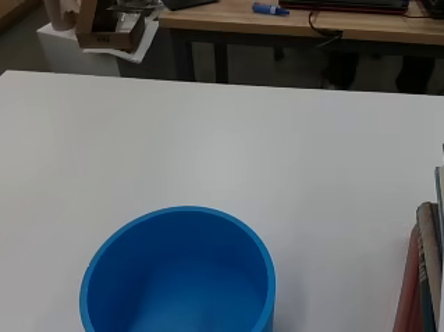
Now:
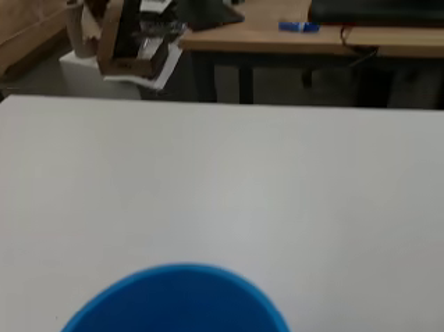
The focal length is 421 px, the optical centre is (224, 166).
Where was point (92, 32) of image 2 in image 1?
[70, 6]
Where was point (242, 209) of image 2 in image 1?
[223, 173]
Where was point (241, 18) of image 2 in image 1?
[217, 0]
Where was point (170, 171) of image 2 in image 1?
[161, 142]
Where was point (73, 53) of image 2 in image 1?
[50, 25]
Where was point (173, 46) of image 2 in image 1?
[149, 20]
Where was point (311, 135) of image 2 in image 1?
[280, 112]
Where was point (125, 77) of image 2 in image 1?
[104, 49]
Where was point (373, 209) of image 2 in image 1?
[328, 173]
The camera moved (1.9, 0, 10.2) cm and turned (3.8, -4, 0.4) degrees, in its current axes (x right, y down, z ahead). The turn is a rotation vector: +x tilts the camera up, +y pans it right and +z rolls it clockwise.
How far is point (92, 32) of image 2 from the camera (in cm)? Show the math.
Match in image 1: (70, 6)
Lens distortion: small
Without the rotation = (70, 6) rotated by (-3.8, 4, -0.4) degrees = (105, 41)
Shift in x = 105 - 92 = 13 px
Pixels from centre = 105 - 224 = -119 px
Depth = (focal length · move right - pixels from centre · move ahead) / shift = (421 · 1.9 - (-119) · 10.2) / 13 = (799.9 - (-1213.8)) / 13 = 2013.7 / 13 = 154.9 cm
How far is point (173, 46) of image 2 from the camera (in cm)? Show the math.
Match in image 1: (149, 20)
Lens distortion: small
Without the rotation = (149, 20) rotated by (-3.8, 4, -0.4) degrees = (179, 52)
Shift in x = 179 - 173 = 6 px, too small to triangulate
Estimated depth ≈ 167.7 cm
